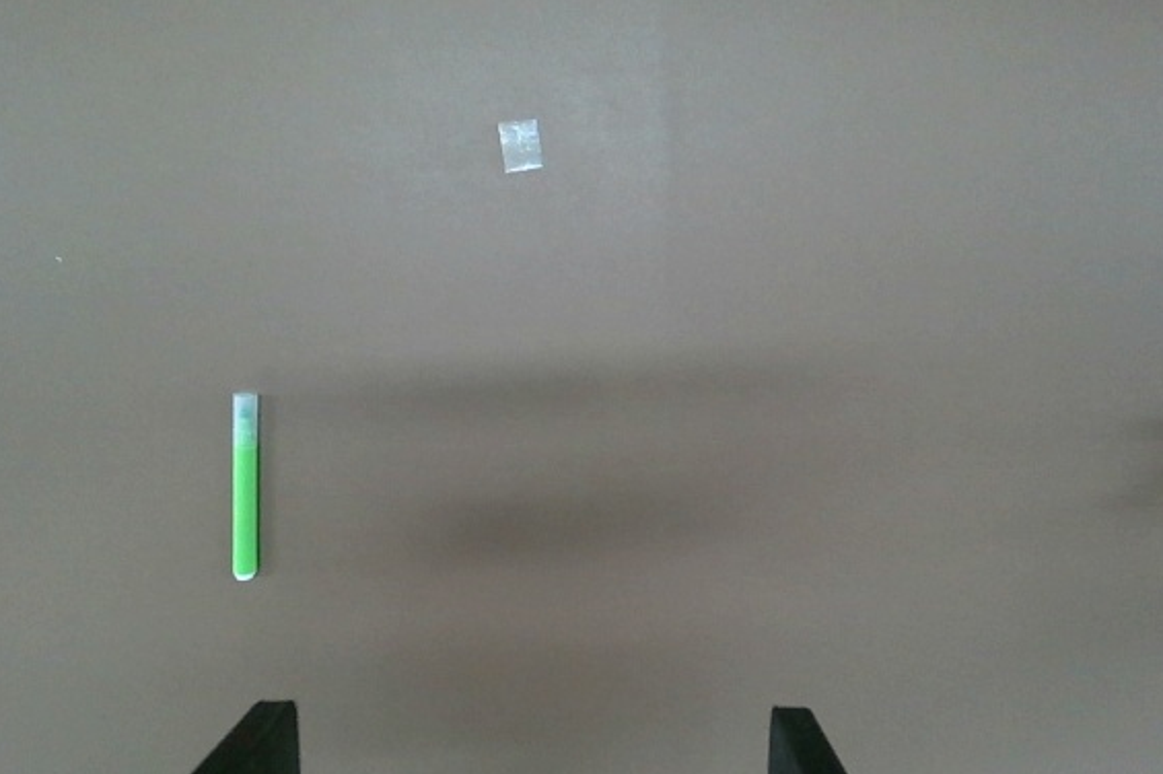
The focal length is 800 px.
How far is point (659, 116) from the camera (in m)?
0.498
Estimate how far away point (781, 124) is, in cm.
50.0
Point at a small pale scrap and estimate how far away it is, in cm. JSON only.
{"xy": [519, 134], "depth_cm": 49.8}
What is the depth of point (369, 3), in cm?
47.8
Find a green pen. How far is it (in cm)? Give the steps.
Location: (243, 402)
Endpoints: (245, 394), (245, 579)
Size in the image = 579 - 394 = 185 px
Real size: about 13.1 cm
Depth = focal length * real size / size in the image = 800 * 13.1 / 185 = 56.6 cm
